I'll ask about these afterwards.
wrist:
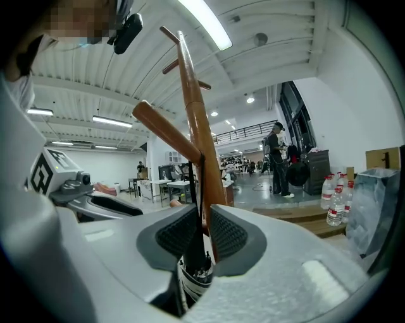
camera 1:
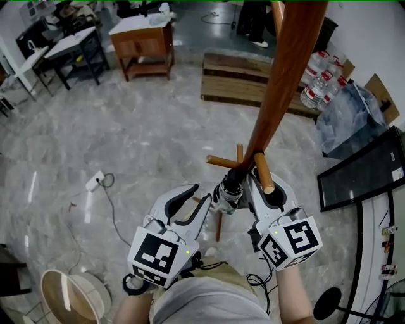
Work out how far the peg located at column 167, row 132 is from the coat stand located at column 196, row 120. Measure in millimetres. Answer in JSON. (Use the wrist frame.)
{"estimate_mm": 59}
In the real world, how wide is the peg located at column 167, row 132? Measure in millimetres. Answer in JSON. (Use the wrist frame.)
{"estimate_mm": 18}
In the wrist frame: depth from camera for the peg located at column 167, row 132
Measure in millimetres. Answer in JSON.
{"estimate_mm": 84}
